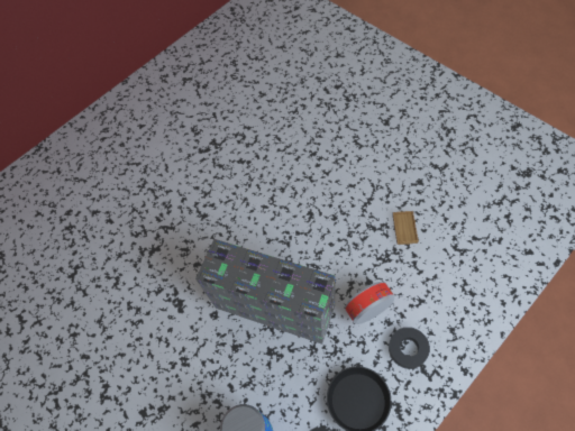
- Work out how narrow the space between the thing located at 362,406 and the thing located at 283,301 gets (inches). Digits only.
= 2
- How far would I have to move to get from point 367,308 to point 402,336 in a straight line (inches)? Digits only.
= 4
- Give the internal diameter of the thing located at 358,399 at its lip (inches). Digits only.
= 4
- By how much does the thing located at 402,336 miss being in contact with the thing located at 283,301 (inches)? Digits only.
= 4
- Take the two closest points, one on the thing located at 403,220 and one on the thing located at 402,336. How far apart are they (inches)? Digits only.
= 7
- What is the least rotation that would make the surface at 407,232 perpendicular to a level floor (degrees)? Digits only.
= 90
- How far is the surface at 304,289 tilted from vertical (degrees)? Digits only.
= 90
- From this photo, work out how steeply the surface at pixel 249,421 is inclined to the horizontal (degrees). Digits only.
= 0
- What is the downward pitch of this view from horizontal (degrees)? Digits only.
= 62
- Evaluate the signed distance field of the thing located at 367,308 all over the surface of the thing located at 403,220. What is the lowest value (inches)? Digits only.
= 4
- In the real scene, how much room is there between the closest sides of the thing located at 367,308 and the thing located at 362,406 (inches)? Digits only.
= 3
